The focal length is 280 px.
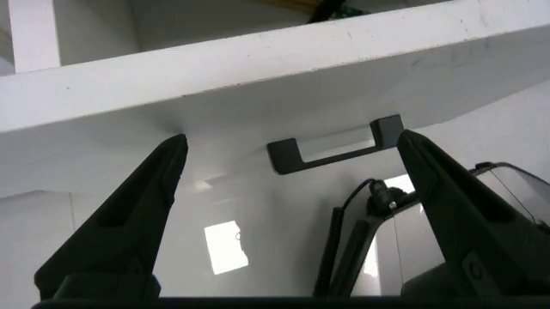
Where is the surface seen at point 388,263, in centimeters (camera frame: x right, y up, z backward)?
(15.9, -14.4, -38.3)

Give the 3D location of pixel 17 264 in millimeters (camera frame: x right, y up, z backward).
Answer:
(-462, -193, -505)

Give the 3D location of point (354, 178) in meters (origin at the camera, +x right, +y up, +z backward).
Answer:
(0.170, -0.041, -0.588)

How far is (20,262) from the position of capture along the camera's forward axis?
50.7 centimetres

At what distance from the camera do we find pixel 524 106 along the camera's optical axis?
645 millimetres

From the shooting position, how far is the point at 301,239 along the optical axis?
562 mm

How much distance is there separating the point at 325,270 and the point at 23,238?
21.46 inches

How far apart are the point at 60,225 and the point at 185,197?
0.24 metres

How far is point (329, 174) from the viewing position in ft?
1.94

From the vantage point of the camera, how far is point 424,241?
39.4cm

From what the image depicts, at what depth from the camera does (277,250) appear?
1.829 ft

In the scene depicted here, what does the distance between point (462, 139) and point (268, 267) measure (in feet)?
1.60

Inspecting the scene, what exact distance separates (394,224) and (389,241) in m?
0.03

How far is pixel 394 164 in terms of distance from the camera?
1.932 ft

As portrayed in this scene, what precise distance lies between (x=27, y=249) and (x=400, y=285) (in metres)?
0.64

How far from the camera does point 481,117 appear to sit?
616 millimetres

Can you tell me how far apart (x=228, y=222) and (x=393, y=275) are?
1.028 feet

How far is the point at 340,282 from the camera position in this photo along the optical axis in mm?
392
